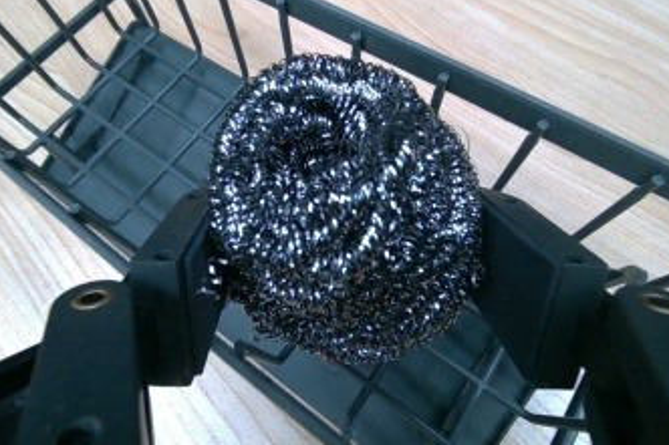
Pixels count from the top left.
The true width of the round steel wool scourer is 2.0 inches.
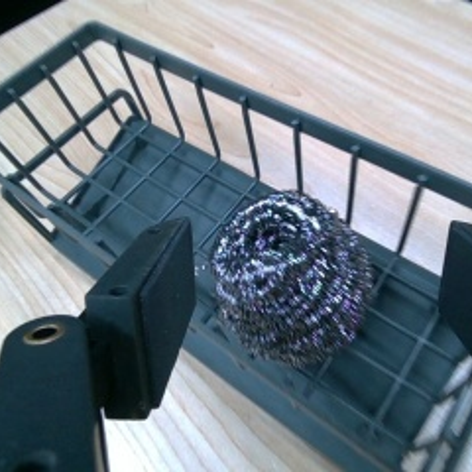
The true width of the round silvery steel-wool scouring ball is 2.1 inches.
